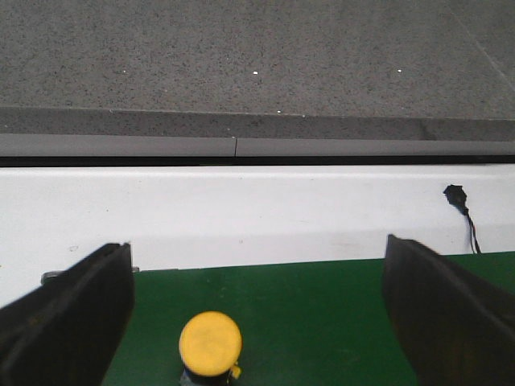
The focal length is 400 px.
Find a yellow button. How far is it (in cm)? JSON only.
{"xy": [210, 342], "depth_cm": 22.6}
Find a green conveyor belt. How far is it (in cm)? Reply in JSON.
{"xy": [311, 319], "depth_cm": 33.6}
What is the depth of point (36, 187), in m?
0.475
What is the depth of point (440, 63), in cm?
57.8
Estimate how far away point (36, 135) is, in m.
0.464
